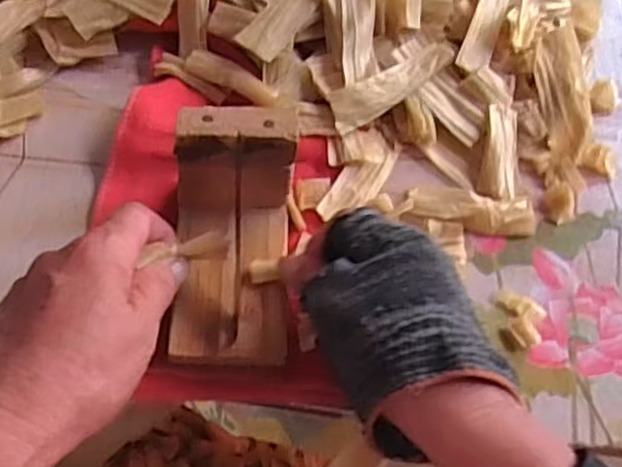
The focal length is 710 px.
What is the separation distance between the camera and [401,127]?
441 mm

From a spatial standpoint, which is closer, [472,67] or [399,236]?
[399,236]

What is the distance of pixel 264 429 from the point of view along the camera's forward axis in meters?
0.49

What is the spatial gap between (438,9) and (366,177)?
0.12 metres

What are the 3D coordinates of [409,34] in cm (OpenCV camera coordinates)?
(6.1, -12.5, 45.7)

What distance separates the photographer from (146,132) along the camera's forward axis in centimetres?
40.9

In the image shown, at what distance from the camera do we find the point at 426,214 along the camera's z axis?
1.357ft

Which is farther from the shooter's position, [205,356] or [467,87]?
[467,87]

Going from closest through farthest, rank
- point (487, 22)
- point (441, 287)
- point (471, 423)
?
point (471, 423) < point (441, 287) < point (487, 22)

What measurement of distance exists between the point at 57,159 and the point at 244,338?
0.17m

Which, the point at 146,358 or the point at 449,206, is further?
the point at 449,206

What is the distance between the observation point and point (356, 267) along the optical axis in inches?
12.67

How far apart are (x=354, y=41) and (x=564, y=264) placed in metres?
0.18

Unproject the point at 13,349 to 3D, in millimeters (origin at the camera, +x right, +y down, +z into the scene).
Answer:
(-116, 45, 267)

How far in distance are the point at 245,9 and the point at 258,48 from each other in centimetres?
3.6

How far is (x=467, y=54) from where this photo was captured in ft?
1.48

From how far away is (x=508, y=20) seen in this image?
455 mm

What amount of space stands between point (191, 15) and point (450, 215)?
200 millimetres

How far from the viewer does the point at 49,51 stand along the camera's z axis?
1.436 feet

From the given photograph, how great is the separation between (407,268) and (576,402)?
13.3 cm

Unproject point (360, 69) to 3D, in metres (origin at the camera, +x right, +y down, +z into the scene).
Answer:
(0.030, -0.100, 0.438)

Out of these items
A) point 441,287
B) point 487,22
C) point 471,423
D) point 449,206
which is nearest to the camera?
point 471,423

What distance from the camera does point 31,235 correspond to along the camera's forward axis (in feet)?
1.28
